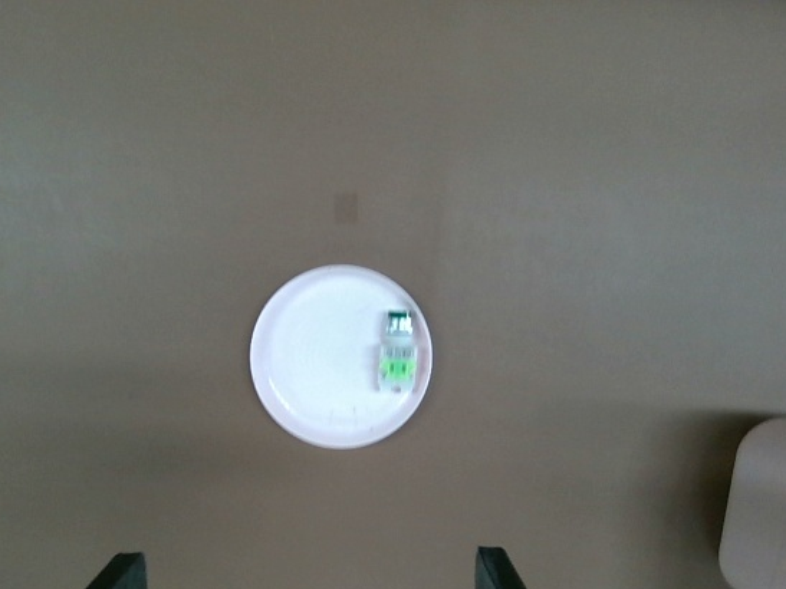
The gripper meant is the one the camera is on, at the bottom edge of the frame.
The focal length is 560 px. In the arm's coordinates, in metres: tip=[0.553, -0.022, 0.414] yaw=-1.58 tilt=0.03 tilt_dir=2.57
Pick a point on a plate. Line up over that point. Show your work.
Plate: pixel (318, 336)
Spot straight below the gripper: (346, 365)
Error right in the picture ~ -0.028 m
Error up in the picture ~ 0.031 m
Picture right, in the arm's axes = (cos(yaw), sin(yaw)) = (cos(-1.58), sin(-1.58)) = (-0.009, -1.000)
Picture up, in the arm's axes = (-sin(yaw), cos(yaw)) = (1.000, -0.009)
Move = error right * picture right + error up * picture up = -0.028 * (-0.009, -1.000) + 0.031 * (1.000, -0.009) = (0.031, 0.028) m
Target = tip + move = (0.553, -0.022) + (0.031, 0.028) = (0.584, 0.006) m
Distance to move = sqrt(0.031**2 + 0.028**2) = 0.042 m
Lined up to begin with (within 0.02 m)? 0.042 >= 0.02, so no
